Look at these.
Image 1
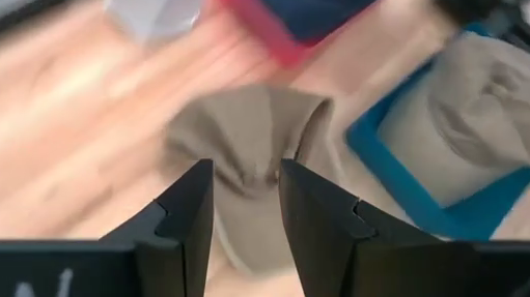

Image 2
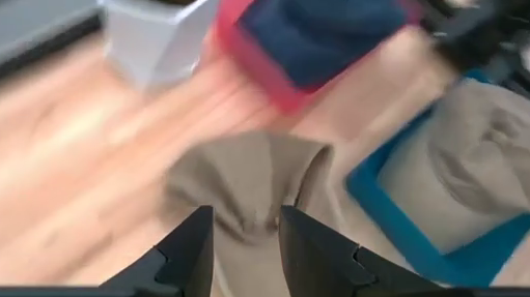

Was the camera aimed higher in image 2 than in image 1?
yes
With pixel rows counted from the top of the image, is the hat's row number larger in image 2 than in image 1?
yes
